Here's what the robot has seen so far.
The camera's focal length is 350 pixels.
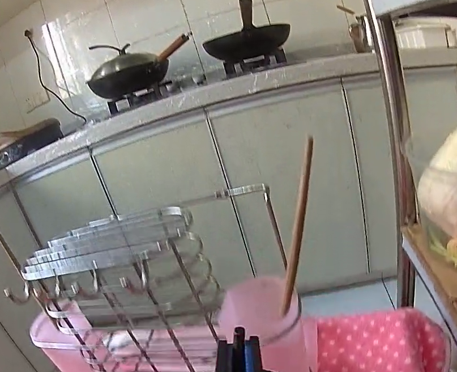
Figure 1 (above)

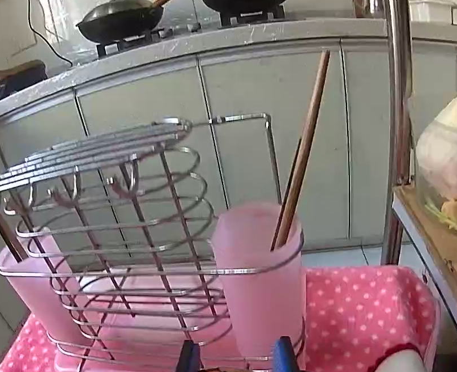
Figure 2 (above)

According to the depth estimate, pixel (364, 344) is 12 inches from the camera.
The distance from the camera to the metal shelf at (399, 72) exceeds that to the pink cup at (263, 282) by 10 inches.
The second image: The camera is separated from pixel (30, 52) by 57 inches.
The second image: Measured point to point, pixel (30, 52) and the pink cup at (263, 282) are 70 inches apart.
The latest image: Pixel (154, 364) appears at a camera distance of 11 inches.
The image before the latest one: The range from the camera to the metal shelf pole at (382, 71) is 19 inches.
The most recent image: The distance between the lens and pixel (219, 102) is 39 inches.
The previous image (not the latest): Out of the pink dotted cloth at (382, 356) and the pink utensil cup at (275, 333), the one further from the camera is the pink dotted cloth.
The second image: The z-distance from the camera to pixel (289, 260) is 8 inches.
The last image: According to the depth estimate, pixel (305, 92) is 38 inches from the camera.
